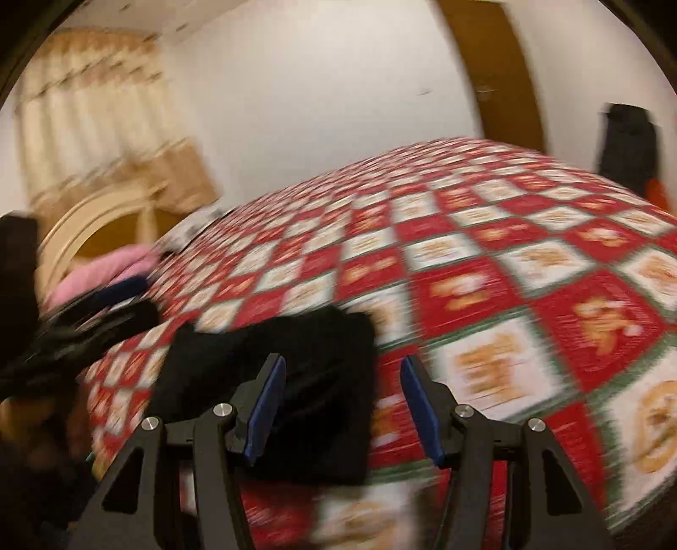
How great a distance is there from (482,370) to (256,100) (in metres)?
2.64

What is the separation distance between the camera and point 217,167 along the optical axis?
7.081ft

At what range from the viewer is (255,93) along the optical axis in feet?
5.91

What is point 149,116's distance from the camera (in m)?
1.18

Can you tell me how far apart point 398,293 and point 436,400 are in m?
0.19

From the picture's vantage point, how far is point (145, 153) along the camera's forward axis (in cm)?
118.5

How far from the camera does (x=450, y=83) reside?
65.19 inches

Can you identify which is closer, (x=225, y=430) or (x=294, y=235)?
(x=225, y=430)

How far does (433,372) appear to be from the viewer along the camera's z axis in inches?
6.79

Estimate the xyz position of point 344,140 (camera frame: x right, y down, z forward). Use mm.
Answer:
(35, -1360, 2070)

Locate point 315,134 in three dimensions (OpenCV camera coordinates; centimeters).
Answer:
(-23.3, -141.5, 204.9)

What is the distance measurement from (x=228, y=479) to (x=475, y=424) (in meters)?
0.07

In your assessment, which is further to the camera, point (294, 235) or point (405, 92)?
point (405, 92)

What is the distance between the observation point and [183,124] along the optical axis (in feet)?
4.89

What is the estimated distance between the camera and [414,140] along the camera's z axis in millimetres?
2028

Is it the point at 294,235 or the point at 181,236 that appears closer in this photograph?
the point at 294,235

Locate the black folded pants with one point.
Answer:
[292,381]

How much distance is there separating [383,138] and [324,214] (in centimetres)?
185.2
